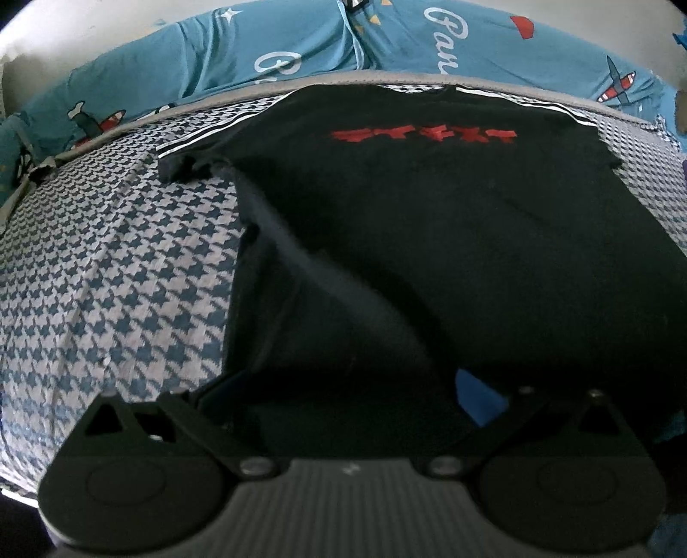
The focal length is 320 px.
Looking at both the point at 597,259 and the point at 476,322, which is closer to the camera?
the point at 476,322

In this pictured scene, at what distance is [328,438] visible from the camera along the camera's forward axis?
13.4 centimetres

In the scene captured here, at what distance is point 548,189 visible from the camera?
249mm

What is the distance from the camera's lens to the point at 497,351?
0.156m

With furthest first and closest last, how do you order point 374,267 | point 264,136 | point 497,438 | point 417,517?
point 264,136 → point 374,267 → point 497,438 → point 417,517

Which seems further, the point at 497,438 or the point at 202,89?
the point at 202,89

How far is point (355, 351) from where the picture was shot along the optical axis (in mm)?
158

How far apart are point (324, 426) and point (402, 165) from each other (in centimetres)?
22.4

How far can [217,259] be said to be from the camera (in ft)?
0.693

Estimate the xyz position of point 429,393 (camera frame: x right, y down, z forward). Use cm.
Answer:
(3.7, 4.6, 14.4)

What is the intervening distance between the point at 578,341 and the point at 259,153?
307 millimetres

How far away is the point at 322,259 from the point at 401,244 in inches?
2.17

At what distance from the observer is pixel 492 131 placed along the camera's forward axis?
1.038 ft

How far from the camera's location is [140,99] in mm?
390

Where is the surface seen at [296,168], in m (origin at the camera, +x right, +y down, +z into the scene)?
(-0.048, -0.113, 0.265)

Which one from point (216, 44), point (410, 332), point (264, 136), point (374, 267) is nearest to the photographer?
point (410, 332)

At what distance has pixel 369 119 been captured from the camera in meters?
0.318

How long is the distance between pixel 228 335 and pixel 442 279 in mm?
127

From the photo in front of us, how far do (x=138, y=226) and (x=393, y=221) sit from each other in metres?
0.228

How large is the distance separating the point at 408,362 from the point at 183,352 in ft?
0.411

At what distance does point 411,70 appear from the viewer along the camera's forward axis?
434 mm

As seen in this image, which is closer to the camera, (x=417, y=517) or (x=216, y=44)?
(x=417, y=517)

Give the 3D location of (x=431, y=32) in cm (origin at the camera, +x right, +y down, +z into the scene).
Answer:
(13.6, -44.6, 39.3)
